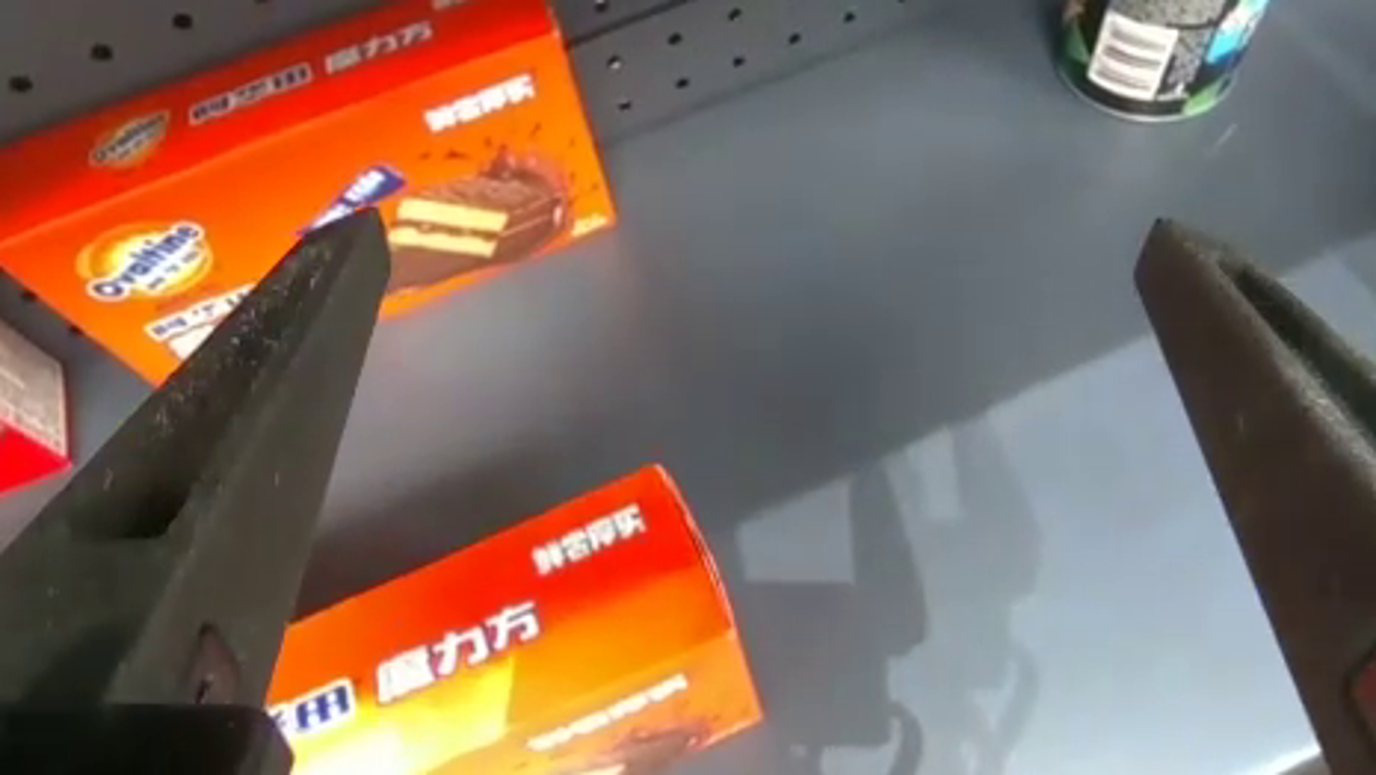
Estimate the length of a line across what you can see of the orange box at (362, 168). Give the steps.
Physical span ≈ 17.1 cm
Endpoints: (36, 290), (574, 90)
Apparent span = √((574 - 36)² + (290 - 90)²) = 574 px
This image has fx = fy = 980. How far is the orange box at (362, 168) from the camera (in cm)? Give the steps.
Distance = focal length × physical span / apparent span = 980 × 17.1 / 574 = 29.2 cm
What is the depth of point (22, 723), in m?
0.060
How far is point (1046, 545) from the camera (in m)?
0.287
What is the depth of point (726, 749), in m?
0.265
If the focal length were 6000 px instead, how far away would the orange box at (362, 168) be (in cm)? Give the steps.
Distance = focal length × physical span / apparent span = 6000 × 17.1 / 574 = 178.7 cm
